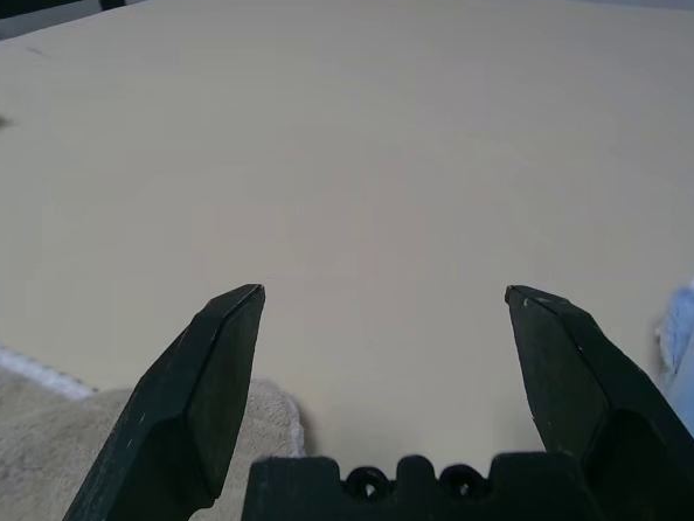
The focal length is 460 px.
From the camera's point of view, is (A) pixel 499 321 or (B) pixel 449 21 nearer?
(A) pixel 499 321

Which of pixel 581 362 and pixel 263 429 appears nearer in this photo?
pixel 581 362

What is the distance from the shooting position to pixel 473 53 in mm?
571

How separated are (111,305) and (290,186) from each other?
14.6 centimetres

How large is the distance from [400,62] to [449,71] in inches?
2.45

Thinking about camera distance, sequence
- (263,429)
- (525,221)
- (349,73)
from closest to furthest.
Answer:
(263,429), (525,221), (349,73)

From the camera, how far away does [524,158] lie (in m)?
0.364

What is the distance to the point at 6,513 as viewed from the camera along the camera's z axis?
0.523 feet

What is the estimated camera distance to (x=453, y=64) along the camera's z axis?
1.773 feet

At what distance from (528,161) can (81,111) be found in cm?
41.5

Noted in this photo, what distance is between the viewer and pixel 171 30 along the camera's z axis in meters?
0.670

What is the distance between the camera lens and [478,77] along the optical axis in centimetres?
50.5

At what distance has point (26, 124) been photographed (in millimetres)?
421

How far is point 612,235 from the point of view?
288 millimetres

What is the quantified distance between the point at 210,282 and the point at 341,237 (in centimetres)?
8.3

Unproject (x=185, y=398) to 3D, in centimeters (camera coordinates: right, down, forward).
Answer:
(-2.8, 2.4, 7.8)

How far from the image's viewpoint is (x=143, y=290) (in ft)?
0.813

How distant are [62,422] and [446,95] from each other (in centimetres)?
42.5

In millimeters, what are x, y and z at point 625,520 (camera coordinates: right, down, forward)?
(46, 43, 77)

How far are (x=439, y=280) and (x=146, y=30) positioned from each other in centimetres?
64.6

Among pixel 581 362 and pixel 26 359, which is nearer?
pixel 581 362

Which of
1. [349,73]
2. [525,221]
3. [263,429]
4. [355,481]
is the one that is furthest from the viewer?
[349,73]

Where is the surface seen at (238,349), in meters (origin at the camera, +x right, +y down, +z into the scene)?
(-0.025, 0.021, 0.105)
